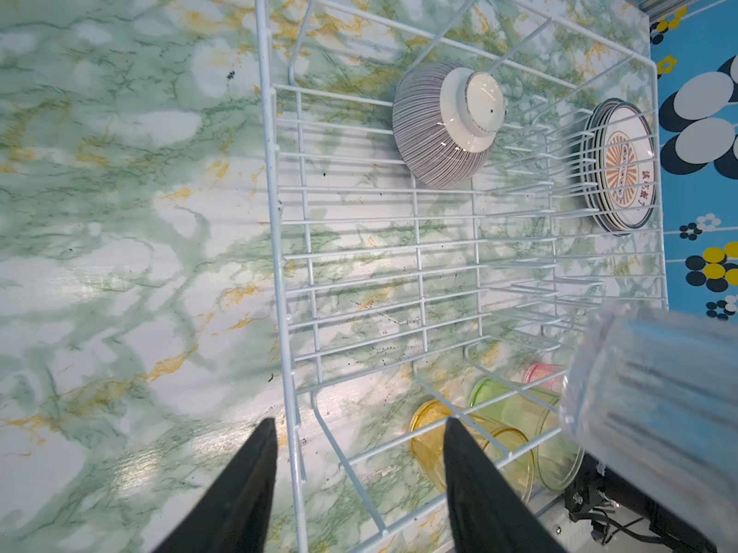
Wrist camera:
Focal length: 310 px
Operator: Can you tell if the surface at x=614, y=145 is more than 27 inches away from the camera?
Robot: Nope.
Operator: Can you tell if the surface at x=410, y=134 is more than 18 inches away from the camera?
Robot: Nope.
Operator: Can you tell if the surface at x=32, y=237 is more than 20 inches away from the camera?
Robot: Nope.
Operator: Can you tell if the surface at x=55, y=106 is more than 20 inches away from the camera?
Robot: Nope.
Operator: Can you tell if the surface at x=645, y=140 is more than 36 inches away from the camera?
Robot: Nope.
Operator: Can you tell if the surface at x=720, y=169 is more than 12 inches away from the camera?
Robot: Yep.
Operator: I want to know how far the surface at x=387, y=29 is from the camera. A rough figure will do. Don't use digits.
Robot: Twelve inches.
